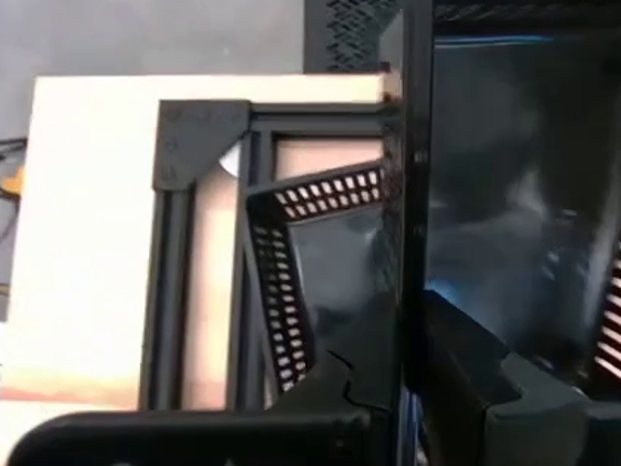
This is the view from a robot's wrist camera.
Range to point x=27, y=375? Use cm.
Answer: Roughly 33.9 centimetres
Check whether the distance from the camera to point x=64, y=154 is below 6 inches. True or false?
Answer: False
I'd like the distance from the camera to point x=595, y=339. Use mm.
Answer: Roughly 190 millimetres
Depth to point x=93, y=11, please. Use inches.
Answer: Roughly 52.1 inches
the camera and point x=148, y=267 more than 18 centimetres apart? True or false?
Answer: True
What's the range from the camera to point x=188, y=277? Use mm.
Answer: Roughly 326 millimetres
